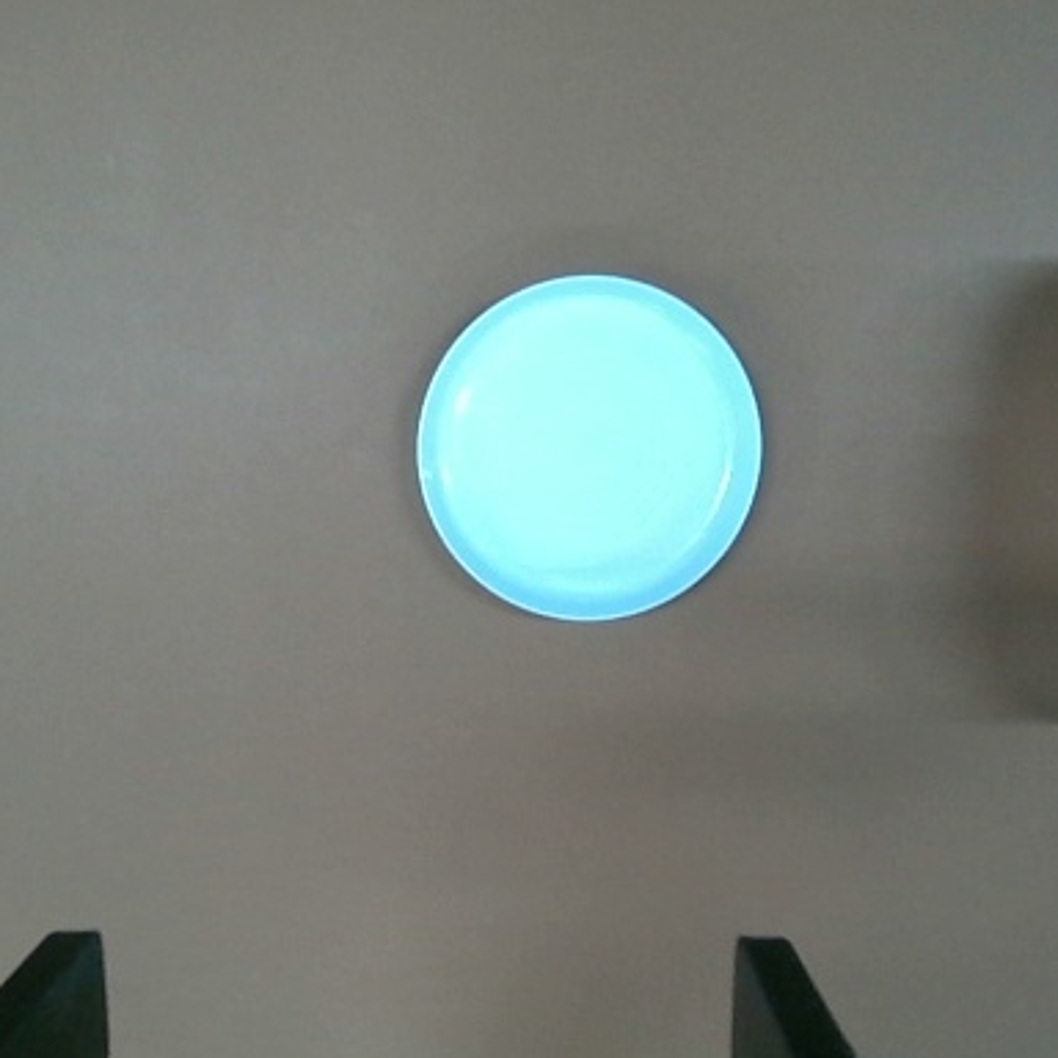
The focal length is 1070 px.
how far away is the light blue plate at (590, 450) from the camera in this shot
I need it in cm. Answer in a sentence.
Along the camera's viewing axis, the light blue plate at (590, 450) is 59.1 centimetres out.

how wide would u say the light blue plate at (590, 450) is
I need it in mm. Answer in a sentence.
The estimated width of the light blue plate at (590, 450) is 186 millimetres.

